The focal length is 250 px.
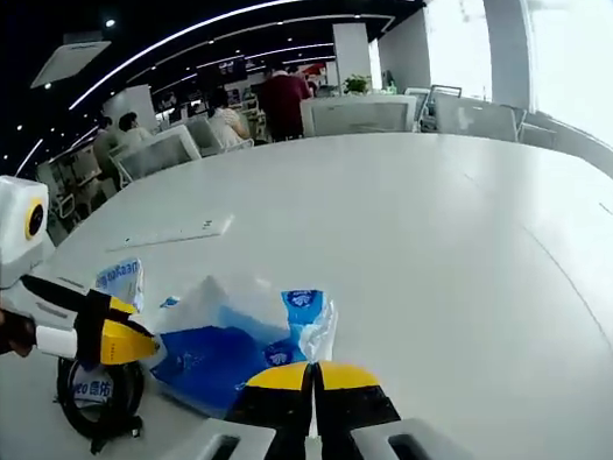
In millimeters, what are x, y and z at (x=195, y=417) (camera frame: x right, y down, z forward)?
(-94, 155, 145)

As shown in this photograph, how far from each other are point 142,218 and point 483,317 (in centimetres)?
68.6

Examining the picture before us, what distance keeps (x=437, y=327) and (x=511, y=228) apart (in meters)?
0.261

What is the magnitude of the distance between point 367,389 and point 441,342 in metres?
0.153

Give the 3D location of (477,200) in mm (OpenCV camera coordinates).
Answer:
(324, -63, 386)

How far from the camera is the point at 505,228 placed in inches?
12.08

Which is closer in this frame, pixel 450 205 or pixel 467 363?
pixel 467 363

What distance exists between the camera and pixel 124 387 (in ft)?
0.484

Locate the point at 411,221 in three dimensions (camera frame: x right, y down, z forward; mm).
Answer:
(159, -14, 348)

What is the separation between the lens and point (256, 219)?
41.0 cm

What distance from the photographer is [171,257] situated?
1.147 feet

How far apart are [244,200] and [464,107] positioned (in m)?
1.163

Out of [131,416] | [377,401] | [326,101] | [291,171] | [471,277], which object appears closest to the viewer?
[377,401]

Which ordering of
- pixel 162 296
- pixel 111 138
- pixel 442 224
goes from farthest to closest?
pixel 111 138, pixel 442 224, pixel 162 296

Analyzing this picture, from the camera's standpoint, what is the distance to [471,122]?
953 mm

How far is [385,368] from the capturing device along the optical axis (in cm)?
17.4

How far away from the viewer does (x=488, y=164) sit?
1.829 feet

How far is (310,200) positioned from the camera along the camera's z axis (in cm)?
44.2

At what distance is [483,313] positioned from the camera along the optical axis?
19.7 centimetres

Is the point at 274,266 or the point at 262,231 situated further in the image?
the point at 262,231

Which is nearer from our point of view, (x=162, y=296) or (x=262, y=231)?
(x=162, y=296)

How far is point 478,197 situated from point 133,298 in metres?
0.602

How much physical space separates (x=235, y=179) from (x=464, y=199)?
1.735 ft
